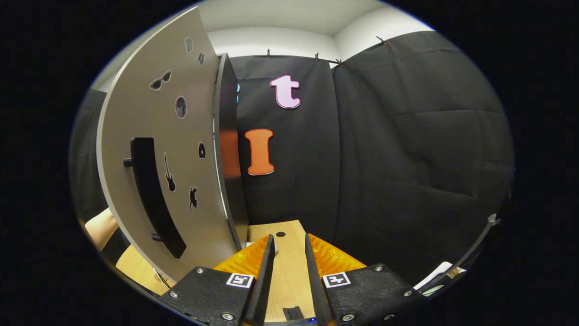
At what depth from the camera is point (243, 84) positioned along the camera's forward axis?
24.4 centimetres

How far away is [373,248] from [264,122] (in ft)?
1.16

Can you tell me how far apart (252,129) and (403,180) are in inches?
10.75

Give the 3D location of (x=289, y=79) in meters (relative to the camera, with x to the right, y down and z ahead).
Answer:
(0.001, -0.192, 0.262)

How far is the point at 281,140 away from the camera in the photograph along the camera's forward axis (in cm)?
27.6

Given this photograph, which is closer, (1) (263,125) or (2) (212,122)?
(2) (212,122)

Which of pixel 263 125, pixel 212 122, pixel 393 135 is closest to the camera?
pixel 212 122

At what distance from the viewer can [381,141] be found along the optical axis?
0.716 ft

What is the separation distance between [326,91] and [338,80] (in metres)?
0.06

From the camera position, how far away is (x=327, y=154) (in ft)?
0.97

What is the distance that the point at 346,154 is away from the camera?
0.958 feet

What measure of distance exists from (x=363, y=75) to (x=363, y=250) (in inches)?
16.05

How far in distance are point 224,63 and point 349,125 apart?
0.25m

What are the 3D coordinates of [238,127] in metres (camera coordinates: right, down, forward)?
(-0.092, -0.073, 0.256)

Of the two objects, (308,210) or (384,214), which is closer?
(384,214)

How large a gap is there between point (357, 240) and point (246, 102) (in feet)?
1.28

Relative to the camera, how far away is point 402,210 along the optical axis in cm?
18.0

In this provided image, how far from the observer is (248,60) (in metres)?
0.24

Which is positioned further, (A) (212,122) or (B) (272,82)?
(B) (272,82)

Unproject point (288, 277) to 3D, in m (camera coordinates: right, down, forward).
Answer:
(-0.002, 0.162, 0.138)

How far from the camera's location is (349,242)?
0.28 meters

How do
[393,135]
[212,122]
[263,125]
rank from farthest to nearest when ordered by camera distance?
[263,125] > [393,135] > [212,122]

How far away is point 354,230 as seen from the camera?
273 mm
